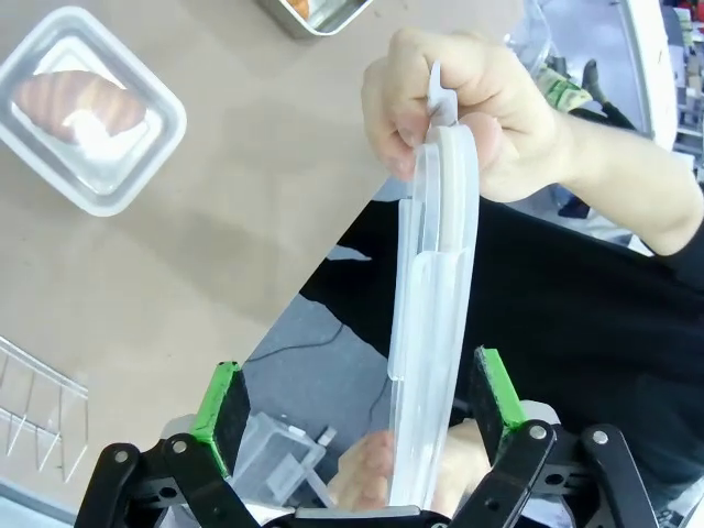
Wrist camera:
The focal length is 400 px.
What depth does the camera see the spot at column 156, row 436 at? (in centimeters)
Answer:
The camera is 46.3 cm from the spot at column 156, row 436.
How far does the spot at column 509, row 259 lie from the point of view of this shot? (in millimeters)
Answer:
About 528 mm.
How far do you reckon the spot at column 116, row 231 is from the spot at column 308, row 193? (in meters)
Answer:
About 0.238 m apart.
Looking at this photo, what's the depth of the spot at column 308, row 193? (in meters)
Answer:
Close to 0.497 m.
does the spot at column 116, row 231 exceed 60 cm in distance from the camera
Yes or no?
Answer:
No.
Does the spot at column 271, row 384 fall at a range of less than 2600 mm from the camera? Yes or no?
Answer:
Yes.
